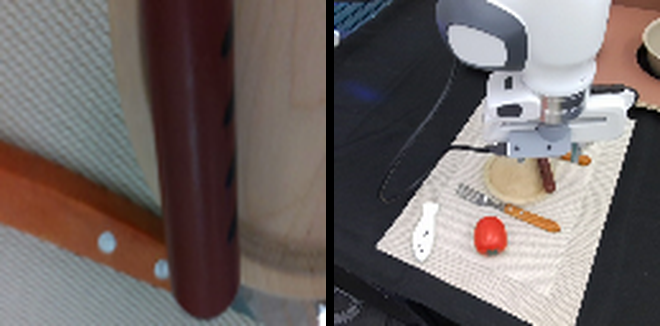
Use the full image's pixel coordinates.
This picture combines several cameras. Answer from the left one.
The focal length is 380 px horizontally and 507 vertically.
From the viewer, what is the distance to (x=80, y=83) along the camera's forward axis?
0.133m

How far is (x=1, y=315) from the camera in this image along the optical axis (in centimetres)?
15.8

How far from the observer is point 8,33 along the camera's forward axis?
0.128 m

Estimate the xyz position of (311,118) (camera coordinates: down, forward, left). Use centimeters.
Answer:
(-1.0, 12.4, -4.6)

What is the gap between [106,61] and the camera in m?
0.131

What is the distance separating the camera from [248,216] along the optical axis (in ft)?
0.436

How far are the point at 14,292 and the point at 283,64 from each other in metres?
0.120

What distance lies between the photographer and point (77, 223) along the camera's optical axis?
0.447ft

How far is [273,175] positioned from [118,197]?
0.055 meters

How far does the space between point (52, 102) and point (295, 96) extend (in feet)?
0.265

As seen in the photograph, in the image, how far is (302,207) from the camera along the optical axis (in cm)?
13.2

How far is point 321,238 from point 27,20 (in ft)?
0.372

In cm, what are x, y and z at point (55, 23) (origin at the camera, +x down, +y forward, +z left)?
(-3.4, 12.7, 3.5)

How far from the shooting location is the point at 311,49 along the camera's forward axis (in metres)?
0.118

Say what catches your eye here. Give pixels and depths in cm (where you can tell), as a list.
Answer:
- sausage (191, 134)
- plate (286, 118): 12.4 cm
